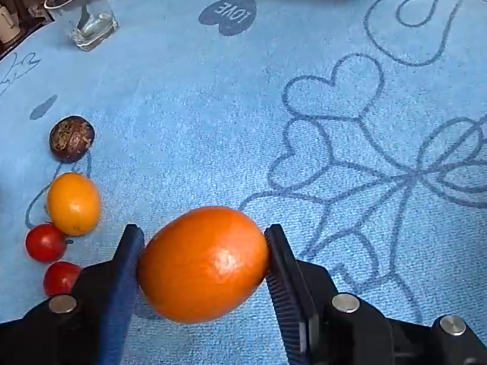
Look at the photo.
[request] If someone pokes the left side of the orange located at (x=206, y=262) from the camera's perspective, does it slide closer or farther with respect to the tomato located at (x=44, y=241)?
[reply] Farther
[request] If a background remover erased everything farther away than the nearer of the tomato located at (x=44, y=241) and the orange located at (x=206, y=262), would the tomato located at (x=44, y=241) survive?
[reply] No
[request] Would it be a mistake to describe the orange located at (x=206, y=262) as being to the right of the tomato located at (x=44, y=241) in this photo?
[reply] No
